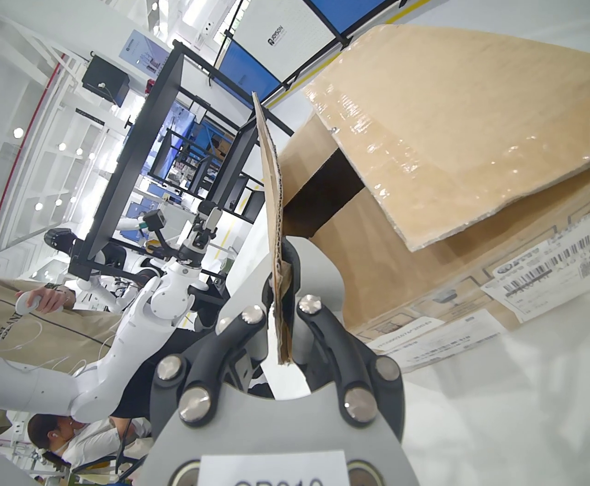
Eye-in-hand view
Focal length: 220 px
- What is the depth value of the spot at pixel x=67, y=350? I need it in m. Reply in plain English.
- Somewhere near 0.684 m.
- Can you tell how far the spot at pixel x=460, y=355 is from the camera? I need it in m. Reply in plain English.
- I'd estimate 0.212 m.
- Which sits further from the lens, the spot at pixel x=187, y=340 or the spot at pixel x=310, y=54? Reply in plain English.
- The spot at pixel x=310, y=54 is more distant.
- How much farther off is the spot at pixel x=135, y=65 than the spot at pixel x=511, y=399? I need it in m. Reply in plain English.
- It's 2.525 m deeper.
